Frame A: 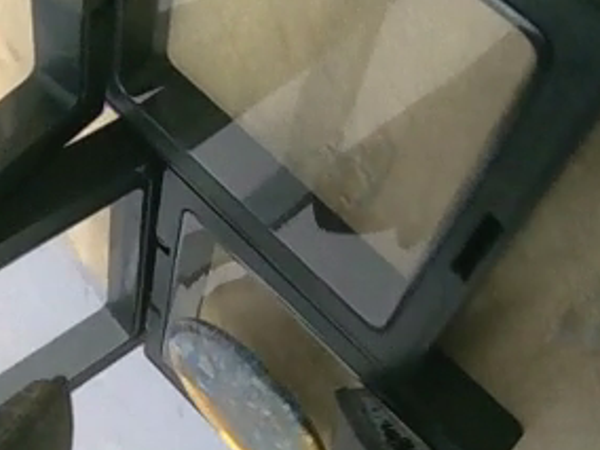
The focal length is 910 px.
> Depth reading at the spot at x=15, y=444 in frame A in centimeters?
about 11.0 centimetres
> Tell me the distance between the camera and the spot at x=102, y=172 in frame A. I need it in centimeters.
about 14.5 centimetres
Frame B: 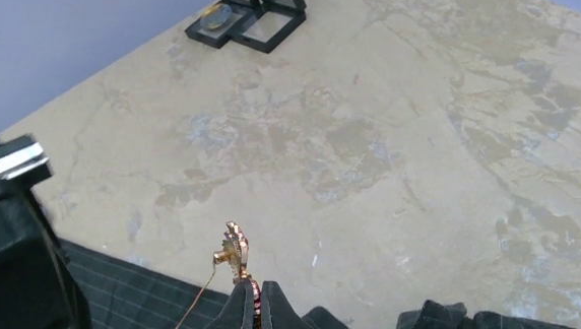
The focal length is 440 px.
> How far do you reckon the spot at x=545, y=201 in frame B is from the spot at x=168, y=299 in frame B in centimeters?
about 28.5 centimetres
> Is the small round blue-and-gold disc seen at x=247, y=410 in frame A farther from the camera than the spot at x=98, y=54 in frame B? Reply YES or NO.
NO
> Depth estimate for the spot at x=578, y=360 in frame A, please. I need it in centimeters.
about 11.7 centimetres
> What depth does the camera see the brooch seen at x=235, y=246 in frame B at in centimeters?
about 16.1 centimetres
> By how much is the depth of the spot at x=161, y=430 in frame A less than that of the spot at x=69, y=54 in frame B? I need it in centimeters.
34.2 centimetres
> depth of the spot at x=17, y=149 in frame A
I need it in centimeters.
about 13.5 centimetres
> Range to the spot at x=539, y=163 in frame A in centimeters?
about 9.4 centimetres
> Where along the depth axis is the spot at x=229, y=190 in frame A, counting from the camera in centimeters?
about 14.2 centimetres
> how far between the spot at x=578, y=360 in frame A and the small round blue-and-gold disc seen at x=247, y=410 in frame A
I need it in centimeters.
about 6.8 centimetres
